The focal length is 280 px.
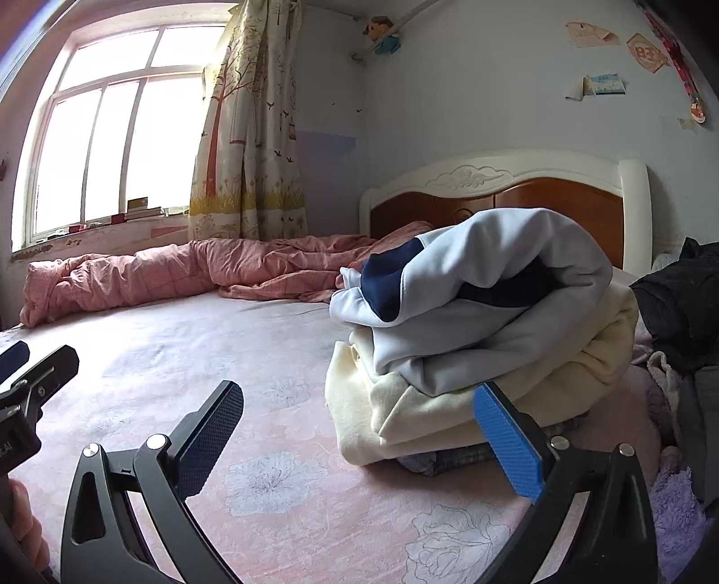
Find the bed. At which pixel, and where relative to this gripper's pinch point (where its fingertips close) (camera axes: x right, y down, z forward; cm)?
[224, 359], offset (-23.1, 6.1, 29.9)

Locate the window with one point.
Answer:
(104, 135)

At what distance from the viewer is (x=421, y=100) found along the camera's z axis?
1.131 m

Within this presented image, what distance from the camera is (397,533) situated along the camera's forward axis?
0.424 ft

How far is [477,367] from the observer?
6.55 inches

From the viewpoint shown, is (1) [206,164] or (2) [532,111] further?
(1) [206,164]

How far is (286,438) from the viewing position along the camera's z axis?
238 mm

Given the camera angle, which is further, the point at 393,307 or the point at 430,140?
the point at 430,140

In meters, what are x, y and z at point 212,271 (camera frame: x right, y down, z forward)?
(-0.540, -0.118, 0.920)

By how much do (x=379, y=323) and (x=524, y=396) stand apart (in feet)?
0.409

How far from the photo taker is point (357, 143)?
153.2 centimetres

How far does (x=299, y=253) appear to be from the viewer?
0.893m

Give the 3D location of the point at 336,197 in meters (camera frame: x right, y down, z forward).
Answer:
(-0.131, -0.618, 1.547)

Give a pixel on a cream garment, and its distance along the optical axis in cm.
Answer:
(449, 400), 16.1 cm

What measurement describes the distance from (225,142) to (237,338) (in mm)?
1009

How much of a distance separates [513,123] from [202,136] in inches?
53.70

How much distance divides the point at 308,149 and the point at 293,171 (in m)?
0.219

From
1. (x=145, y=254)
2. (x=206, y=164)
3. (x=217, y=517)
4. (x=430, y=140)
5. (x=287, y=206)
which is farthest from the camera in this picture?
(x=287, y=206)

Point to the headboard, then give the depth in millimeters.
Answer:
[561, 197], 675 millimeters

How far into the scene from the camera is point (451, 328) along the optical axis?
0.576 feet

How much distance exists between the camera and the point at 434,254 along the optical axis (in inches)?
6.50
